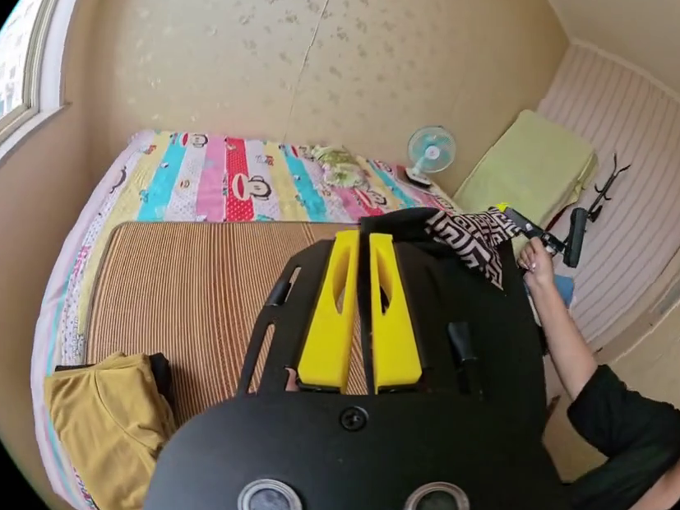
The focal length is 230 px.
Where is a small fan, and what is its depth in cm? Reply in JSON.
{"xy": [431, 149], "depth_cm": 179.7}
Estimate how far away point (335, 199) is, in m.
1.312
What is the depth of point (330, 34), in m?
1.209
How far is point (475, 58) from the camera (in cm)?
163.5
